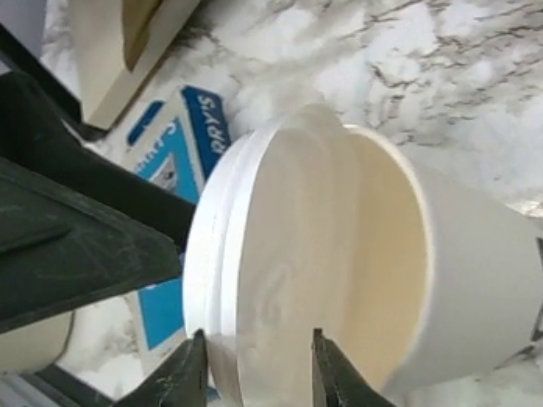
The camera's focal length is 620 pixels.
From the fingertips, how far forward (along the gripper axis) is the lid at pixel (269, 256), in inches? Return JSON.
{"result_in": 0.9}
